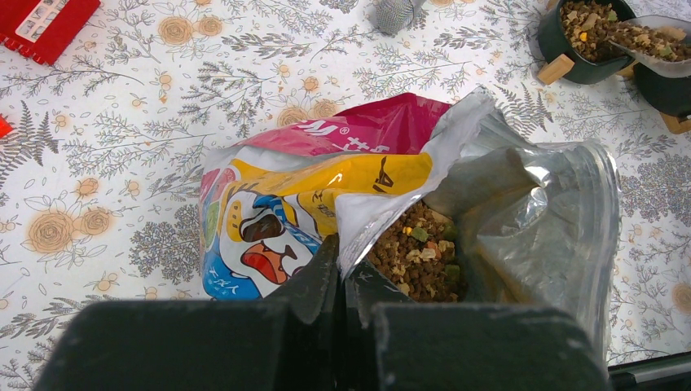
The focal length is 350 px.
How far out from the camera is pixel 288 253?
0.187 meters

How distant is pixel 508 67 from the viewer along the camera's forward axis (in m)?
0.490

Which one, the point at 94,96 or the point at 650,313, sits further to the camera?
the point at 650,313

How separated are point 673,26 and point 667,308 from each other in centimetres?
36.5

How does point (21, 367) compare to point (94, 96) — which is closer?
point (21, 367)

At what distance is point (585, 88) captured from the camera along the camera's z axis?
50.4cm

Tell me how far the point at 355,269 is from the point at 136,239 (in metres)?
0.350

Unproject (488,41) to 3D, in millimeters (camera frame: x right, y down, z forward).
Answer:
(200, -223, 493)

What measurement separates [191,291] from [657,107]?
2.171 ft

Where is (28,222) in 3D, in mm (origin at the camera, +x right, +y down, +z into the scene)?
(-327, 24, 356)

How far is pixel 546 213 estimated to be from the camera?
22.5 centimetres

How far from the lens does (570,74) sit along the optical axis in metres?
0.472

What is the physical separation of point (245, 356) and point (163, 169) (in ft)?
1.344

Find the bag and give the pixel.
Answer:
[326,162]

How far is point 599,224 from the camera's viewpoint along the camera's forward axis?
20.2 centimetres

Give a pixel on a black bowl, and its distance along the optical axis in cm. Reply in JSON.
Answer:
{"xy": [558, 45], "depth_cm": 45.7}

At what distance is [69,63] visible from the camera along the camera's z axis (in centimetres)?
39.4

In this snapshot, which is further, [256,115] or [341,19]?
[341,19]

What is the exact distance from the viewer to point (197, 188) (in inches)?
15.34
